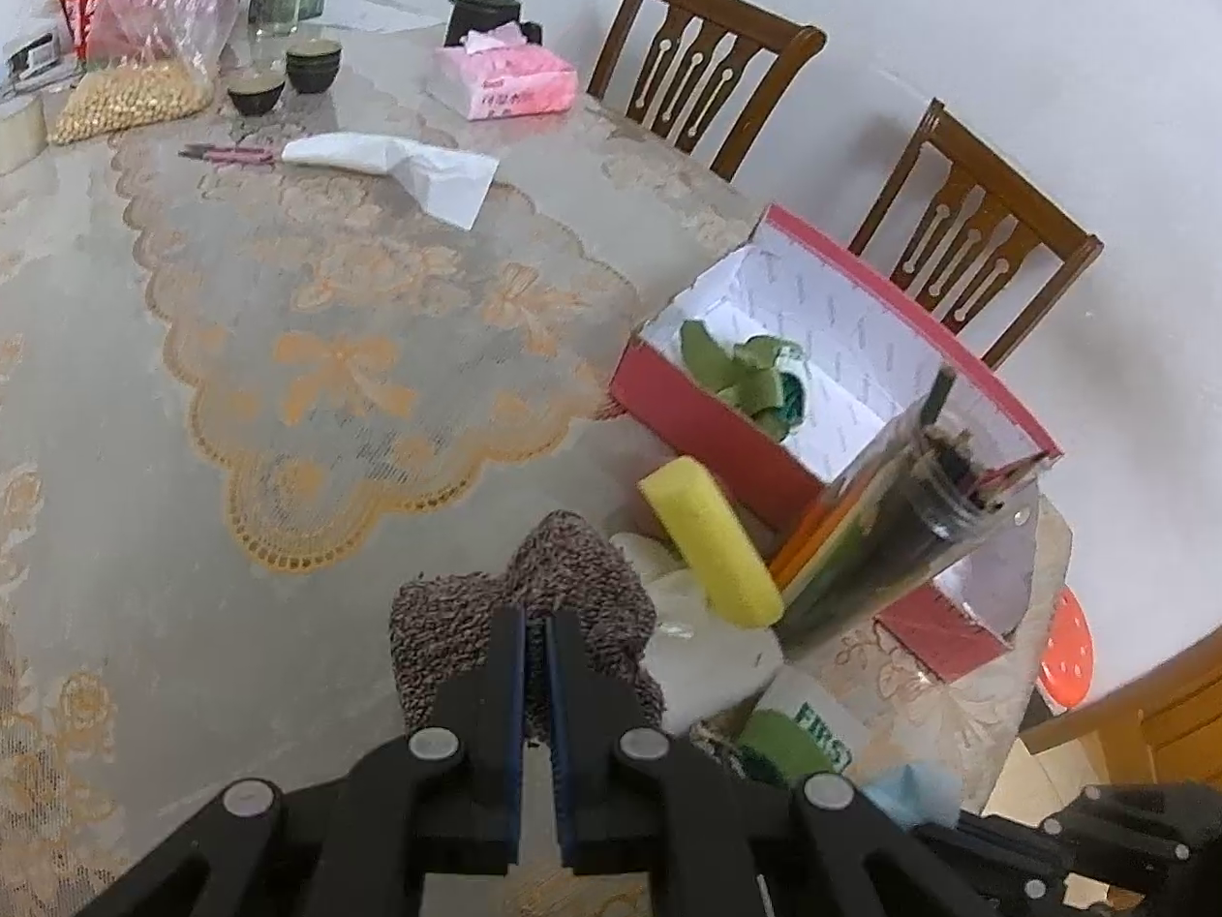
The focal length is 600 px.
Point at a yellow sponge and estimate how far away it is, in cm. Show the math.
Location: (682, 491)
Opposite edges: (688, 563), (744, 528)
Apparent span = √((744 - 688)² + (563 - 528)²) = 66 px
True span ≈ 2.5 cm
Depth = focal length · true span / apparent span = 600 · 2.5 / 66 = 22.7 cm
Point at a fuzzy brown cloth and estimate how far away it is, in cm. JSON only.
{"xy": [563, 565], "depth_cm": 14.0}
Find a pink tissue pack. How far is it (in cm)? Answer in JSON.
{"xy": [493, 76], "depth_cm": 49.8}
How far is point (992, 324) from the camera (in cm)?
82.9
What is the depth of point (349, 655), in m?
0.23
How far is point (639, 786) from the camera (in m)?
0.07
